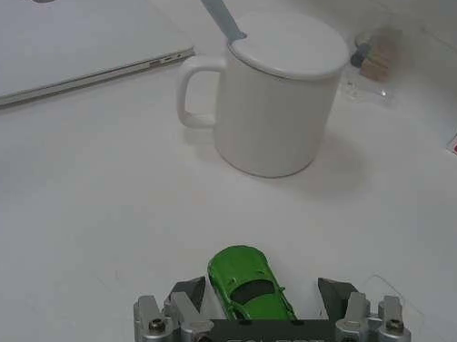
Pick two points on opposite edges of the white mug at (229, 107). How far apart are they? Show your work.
Real span ≈ 11.2 cm
Edge pixels: (177, 99), (325, 124)
Apparent span = √((325 − 177)² + (124 − 99)²) = 150 px
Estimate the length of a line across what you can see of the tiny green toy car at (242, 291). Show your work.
Real span ≈ 3.4 cm
Edge pixels: (222, 302), (273, 277)
Apparent span = √((273 − 222)² + (302 − 277)²) = 57 px
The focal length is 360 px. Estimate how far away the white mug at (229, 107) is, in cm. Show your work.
Distance from the camera = focal length × real span / apparent span = 360 × 11.2 / 150 = 26.9 cm
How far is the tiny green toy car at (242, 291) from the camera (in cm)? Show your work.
Distance from the camera = focal length × real span / apparent span = 360 × 3.4 / 57 = 21.5 cm
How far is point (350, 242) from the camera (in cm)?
26.3
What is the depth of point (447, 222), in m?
0.287
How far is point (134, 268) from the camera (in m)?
0.229
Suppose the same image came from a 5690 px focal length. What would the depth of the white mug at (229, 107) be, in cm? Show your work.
Distance from the camera = focal length × real span / apparent span = 5690 × 11.2 / 150 = 424.9 cm
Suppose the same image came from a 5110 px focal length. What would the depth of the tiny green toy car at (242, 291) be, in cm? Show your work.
Distance from the camera = focal length × real span / apparent span = 5110 × 3.4 / 57 = 304.8 cm
